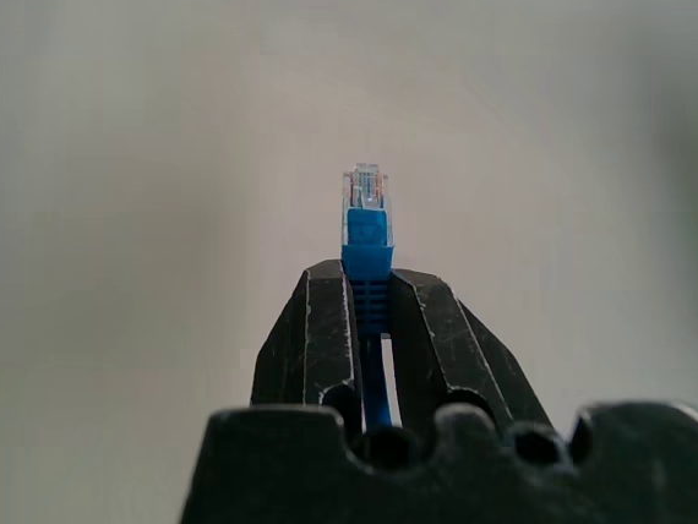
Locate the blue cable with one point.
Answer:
(366, 240)

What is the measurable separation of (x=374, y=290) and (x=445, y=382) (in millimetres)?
39

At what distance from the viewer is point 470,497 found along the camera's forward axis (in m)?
0.05

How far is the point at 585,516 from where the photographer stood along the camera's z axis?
0.05 m

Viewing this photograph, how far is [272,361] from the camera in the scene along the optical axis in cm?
6.9

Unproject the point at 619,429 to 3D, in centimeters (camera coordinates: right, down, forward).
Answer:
(3.2, 2.0, 5.8)

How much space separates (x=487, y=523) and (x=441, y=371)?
0.066 feet

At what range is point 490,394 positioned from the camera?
62 mm

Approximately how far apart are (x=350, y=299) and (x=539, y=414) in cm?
3.3

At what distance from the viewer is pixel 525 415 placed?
0.06m

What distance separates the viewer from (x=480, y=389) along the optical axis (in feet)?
0.20

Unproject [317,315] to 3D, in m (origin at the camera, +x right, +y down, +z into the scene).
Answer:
(-0.005, 0.008, 0.073)

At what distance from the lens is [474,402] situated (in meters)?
0.06

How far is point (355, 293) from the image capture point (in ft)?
0.33

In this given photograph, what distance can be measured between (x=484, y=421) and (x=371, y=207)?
0.182ft
